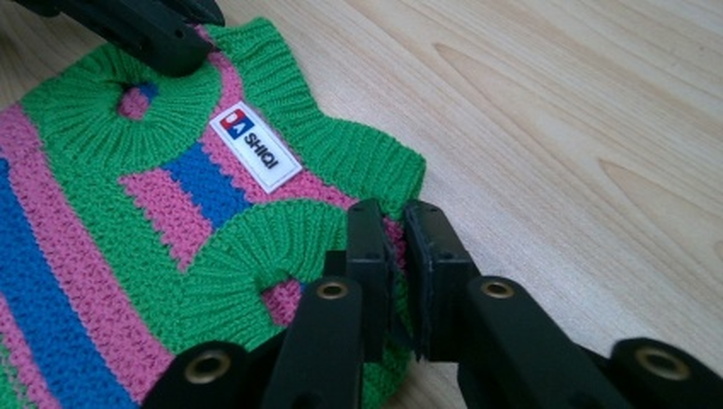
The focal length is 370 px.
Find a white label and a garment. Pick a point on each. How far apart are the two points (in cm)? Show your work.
White label: at (271, 166), depth ≈ 12.1 cm
Garment: at (161, 259), depth ≈ 9.3 cm
Difference across the image ≈ 3.4 cm
Depth difference = 12.1 - 9.3 = 2.8 cm
Straight-line distance = sqrt(difference across the image^2 + depth difference^2) = sqrt(3.4^2 + 2.8^2) = 4.4 cm
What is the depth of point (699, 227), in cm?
11.4
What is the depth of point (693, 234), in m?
0.11
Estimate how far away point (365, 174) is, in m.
0.10
